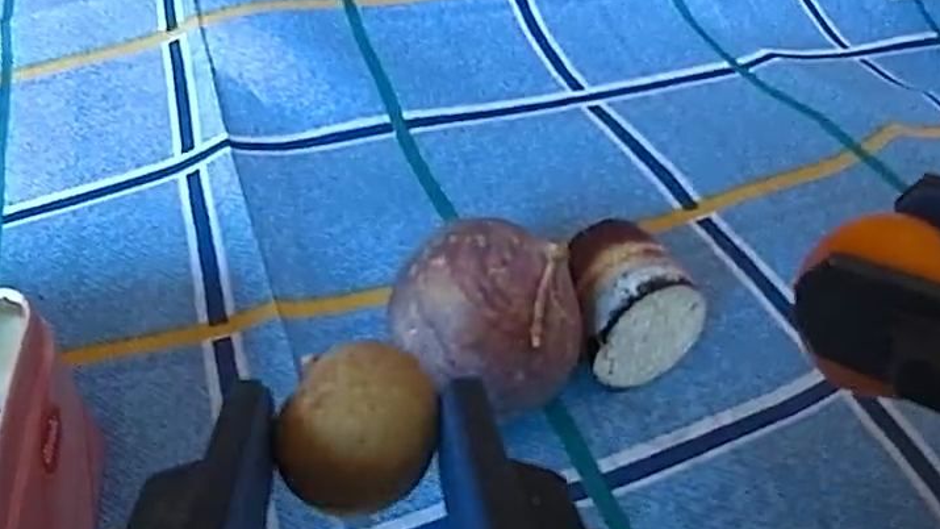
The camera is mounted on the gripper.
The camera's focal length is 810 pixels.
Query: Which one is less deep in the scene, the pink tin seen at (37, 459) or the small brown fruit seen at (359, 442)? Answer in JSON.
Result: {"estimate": "small brown fruit"}
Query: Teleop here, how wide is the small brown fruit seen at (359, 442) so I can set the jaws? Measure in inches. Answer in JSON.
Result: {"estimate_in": 0.9}
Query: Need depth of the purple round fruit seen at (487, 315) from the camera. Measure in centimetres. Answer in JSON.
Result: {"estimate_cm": 16.6}
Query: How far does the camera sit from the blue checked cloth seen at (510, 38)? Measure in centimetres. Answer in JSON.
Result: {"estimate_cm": 33.7}
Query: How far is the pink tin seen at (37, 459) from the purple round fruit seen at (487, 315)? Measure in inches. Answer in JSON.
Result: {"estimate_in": 3.8}
